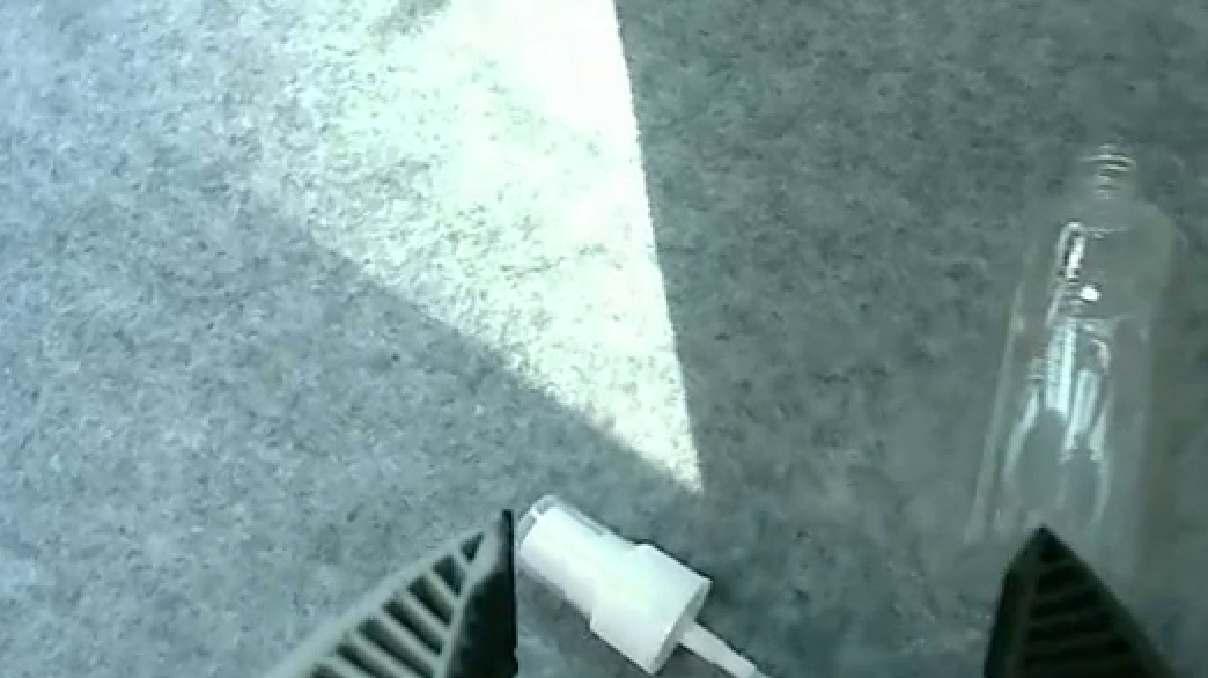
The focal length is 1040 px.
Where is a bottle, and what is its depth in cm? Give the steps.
Location: (1063, 461)
Edges: (1007, 344), (1155, 371)
Size in the image = √((1155 − 1007)² + (371 − 344)²) = 150 px
Physical size ≈ 3.2 cm
Depth = focal length × physical size ÷ size in the image = 1040 × 3.2 ÷ 150 = 22.2 cm
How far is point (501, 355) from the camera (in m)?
0.228
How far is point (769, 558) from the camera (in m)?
0.214
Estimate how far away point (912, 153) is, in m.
0.244
